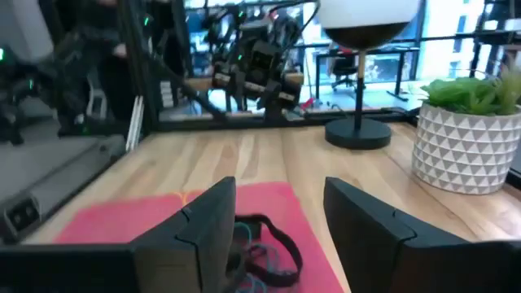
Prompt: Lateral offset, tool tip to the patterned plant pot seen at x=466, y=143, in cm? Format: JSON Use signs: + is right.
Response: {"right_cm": 28.4}

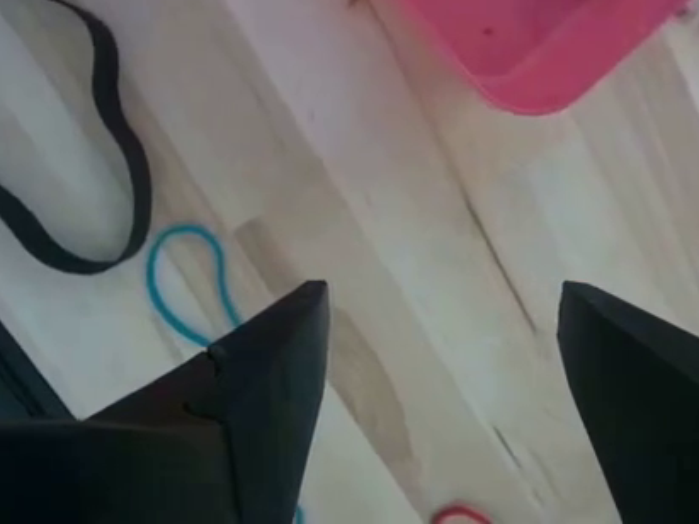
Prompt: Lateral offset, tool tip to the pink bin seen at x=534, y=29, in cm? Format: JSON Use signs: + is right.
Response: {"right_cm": 3.8}

